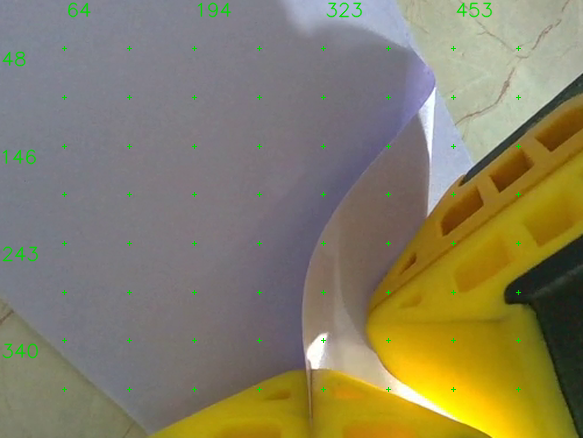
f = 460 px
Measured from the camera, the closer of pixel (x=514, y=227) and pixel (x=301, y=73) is pixel (x=514, y=227).
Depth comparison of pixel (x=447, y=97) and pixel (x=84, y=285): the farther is pixel (x=447, y=97).
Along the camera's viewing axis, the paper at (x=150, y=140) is 0.08 m out.
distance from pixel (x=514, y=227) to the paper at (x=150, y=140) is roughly 0.06 m
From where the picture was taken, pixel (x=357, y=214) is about 0.10 m away.
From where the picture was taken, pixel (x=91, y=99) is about 0.07 m away.
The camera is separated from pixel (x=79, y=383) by 0.07 m.
